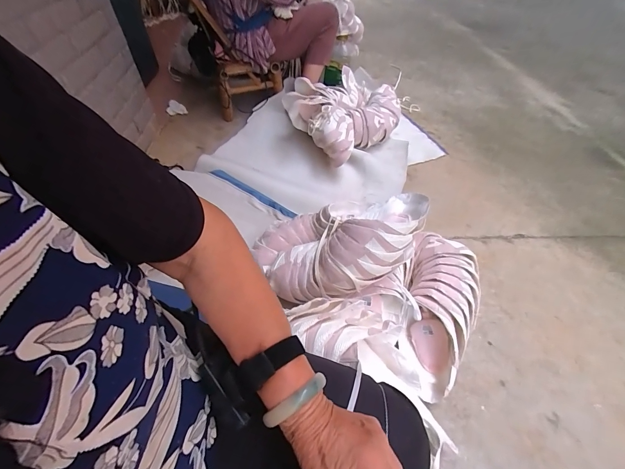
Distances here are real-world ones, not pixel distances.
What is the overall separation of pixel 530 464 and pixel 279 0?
1534 mm

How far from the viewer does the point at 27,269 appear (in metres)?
0.162

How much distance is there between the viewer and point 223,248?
0.967ft

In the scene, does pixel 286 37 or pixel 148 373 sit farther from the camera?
pixel 286 37

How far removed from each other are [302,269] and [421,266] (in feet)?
1.100

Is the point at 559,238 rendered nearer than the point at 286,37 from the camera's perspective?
Yes

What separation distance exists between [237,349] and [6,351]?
0.546 ft

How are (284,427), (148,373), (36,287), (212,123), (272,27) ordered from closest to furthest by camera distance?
(36,287) < (148,373) < (284,427) < (272,27) < (212,123)

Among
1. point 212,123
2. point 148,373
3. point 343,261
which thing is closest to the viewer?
point 148,373

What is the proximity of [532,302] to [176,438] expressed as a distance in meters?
0.954

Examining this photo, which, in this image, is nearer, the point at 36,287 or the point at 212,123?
the point at 36,287

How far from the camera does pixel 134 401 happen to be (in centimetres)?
21.2

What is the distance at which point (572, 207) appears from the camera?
1.161 meters

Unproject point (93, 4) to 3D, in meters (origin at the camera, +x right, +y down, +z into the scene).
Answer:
(-0.660, -0.693, 0.944)

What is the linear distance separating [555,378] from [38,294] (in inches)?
38.20

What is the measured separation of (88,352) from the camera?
0.607 ft

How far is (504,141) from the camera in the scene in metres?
1.385

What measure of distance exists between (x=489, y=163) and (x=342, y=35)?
2.806ft

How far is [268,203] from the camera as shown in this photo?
41.76 inches

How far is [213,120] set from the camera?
151.6 centimetres

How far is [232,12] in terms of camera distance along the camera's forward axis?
46.41 inches

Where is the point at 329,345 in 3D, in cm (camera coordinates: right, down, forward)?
(2.7, 17.7, 49.9)

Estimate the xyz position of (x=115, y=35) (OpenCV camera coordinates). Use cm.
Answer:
(-65.6, -66.4, 104.2)
